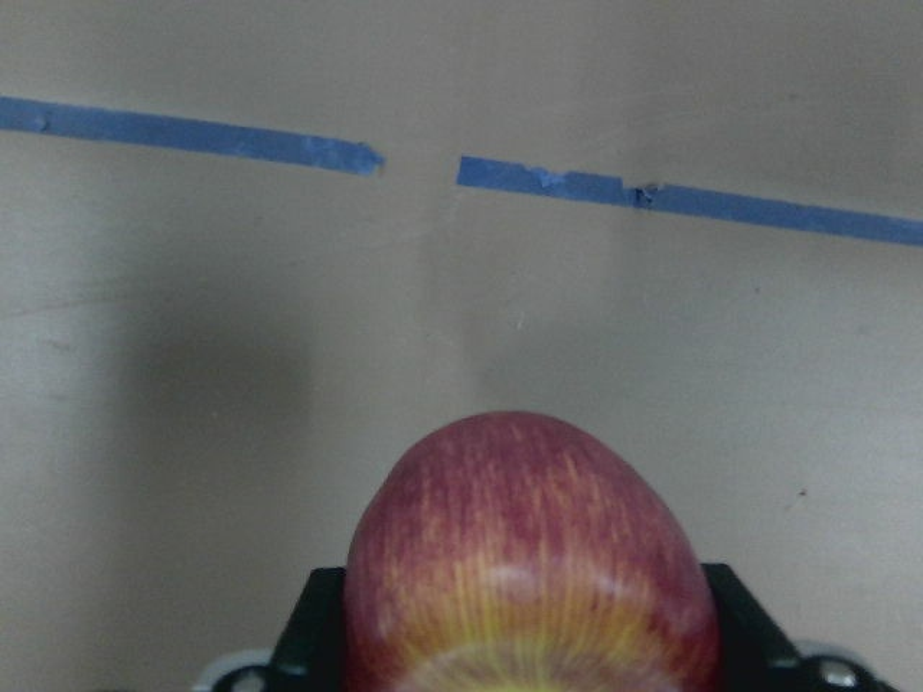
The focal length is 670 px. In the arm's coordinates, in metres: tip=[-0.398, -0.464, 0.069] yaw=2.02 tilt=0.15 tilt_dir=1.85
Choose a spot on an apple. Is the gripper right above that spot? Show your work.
Apple: pixel (517, 562)
Going straight down, the gripper lands at: (517, 588)
Offset right in the image ≈ -0.005 m
Offset up in the image ≈ 0.018 m
Image right, in the arm's axes = (cos(yaw), sin(yaw)) = (cos(2.02), sin(2.02)) = (-0.434, 0.901)
Image up, in the arm's axes = (-sin(yaw), cos(yaw)) = (-0.901, -0.434)
Move = offset right × image right + offset up × image up = -0.005 × (-0.434, 0.901) + 0.018 × (-0.901, -0.434) = (-0.014, -0.012) m
Goal = tip + move = (-0.398, -0.464) + (-0.014, -0.012) = (-0.412, -0.476) m
Length of the move = √((-0.014)² + (-0.012)²) = 0.018 m
Lined up (within 0.02 m)? 0.018 < 0.02, so yes
